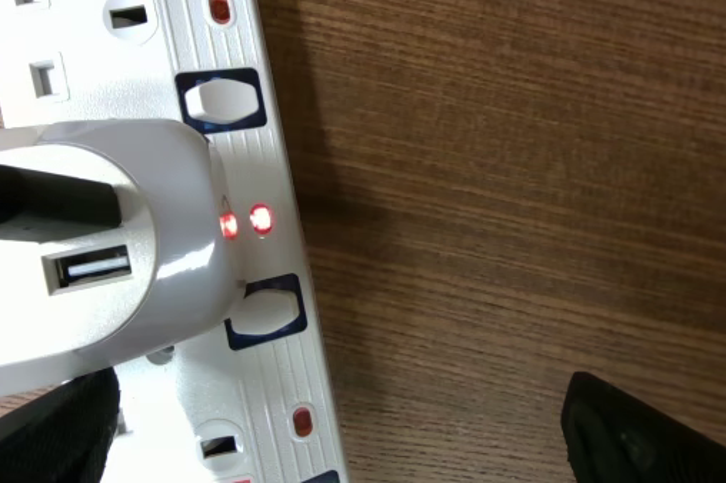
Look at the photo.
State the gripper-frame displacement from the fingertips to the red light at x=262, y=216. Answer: Move the gripper 20 millimeters to the left, 25 millimeters up and 34 millimeters forward.
